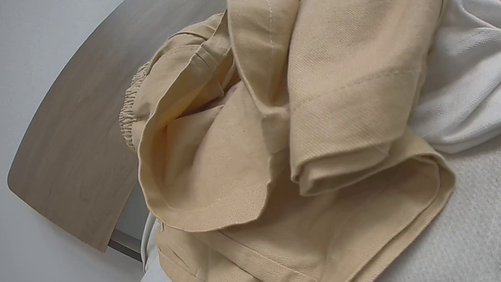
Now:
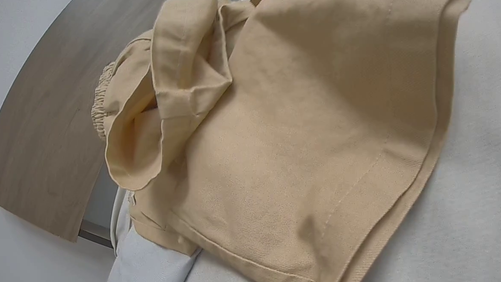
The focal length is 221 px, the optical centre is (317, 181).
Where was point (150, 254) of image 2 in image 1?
out of view
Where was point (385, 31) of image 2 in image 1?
moved
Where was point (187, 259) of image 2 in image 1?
out of view
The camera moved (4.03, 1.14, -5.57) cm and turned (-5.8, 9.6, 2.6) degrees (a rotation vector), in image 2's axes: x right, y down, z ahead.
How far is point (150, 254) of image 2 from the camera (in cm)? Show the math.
Match in image 1: out of view, so can't triangulate
Estimated depth ≈ 18.1 cm
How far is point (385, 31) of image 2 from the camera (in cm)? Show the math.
Match in image 1: it moved, so can't triangulate
Estimated depth ≈ 7.4 cm
